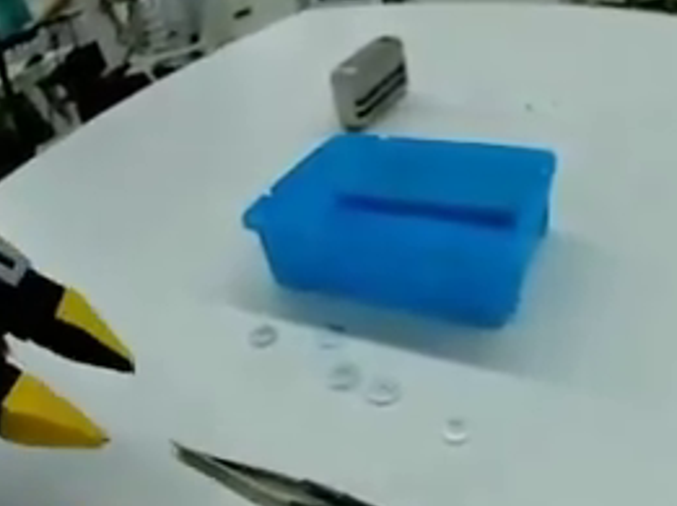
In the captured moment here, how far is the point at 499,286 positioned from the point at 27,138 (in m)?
2.15

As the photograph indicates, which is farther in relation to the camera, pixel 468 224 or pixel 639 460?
pixel 468 224

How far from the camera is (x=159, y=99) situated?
2.673 ft

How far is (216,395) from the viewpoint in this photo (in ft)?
0.95

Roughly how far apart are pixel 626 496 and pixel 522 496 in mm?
45

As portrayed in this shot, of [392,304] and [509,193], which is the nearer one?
[392,304]

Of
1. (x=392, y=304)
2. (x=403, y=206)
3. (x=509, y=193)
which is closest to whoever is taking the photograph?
(x=392, y=304)

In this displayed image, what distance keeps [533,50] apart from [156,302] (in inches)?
23.02

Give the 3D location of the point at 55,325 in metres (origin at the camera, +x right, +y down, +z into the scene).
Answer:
(-0.129, 0.031, 0.223)

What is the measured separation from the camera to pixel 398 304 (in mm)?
314

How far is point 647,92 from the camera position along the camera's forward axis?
20.42 inches

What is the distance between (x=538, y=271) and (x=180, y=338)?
226mm

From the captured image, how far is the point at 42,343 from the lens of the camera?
22.3cm

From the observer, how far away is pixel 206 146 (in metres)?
0.60

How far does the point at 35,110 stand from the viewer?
6.750 feet

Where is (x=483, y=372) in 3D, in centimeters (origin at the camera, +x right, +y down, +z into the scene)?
(7.2, 6.0, 26.3)

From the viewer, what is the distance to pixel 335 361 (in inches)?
11.46

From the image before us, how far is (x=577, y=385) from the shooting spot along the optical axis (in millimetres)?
242

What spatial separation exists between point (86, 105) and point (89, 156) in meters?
1.86

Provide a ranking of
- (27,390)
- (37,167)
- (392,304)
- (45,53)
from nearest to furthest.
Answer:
(27,390) → (392,304) → (37,167) → (45,53)

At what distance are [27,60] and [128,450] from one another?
239.2 cm

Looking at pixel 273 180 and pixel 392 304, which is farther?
pixel 273 180

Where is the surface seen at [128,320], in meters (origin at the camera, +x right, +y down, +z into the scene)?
(-0.147, 0.045, 0.361)
